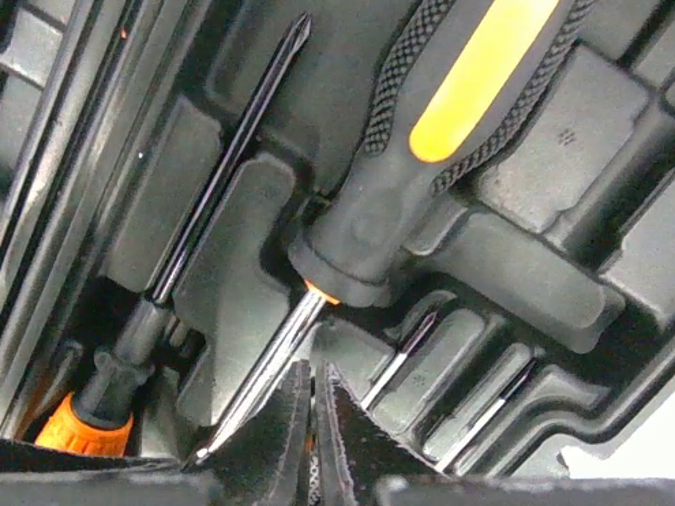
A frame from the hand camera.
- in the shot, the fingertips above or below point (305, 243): Below
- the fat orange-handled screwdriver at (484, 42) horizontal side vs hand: Right
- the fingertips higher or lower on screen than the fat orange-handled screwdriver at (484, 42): Lower
